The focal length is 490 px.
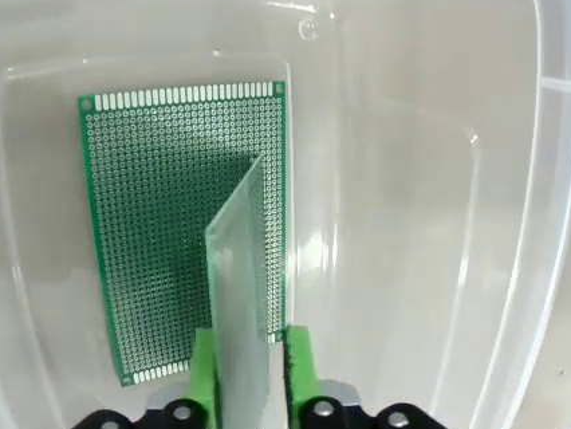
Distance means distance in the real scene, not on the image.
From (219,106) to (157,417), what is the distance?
0.372 ft

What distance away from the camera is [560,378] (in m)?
0.495

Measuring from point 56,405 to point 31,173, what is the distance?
0.101 meters

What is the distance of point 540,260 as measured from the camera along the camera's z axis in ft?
0.492

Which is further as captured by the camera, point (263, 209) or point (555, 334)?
point (555, 334)

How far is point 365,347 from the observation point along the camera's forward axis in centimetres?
26.4

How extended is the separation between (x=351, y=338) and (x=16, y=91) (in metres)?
0.201

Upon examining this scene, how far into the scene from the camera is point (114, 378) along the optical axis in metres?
0.189

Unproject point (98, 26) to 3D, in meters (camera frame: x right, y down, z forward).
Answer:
(-0.062, -0.063, 0.144)

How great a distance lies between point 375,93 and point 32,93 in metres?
0.141

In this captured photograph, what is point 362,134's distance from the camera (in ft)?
0.698

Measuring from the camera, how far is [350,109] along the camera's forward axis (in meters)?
0.206

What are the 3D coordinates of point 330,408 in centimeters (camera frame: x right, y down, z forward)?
(1.1, 4.4, 10.5)

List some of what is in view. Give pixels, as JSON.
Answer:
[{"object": "thin green perforated board", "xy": [239, 325]}, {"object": "clear translucent plastic tub", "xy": [523, 149]}]

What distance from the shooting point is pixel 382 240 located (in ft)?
0.794

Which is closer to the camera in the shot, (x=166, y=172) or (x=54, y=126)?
(x=54, y=126)

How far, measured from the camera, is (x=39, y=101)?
0.142 metres

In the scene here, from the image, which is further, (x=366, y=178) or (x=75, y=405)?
(x=366, y=178)
